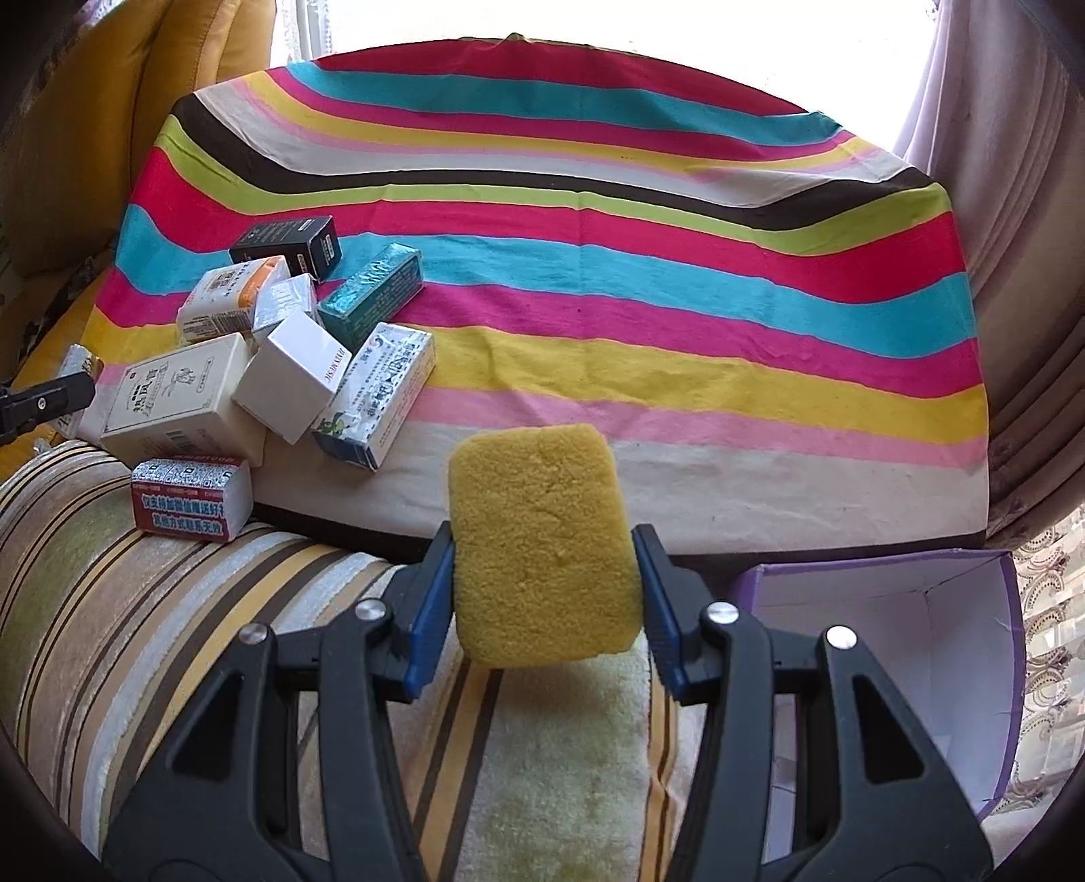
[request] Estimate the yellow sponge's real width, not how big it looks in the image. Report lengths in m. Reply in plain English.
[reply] A grasp on the yellow sponge requires a jaw opening of about 0.046 meters.
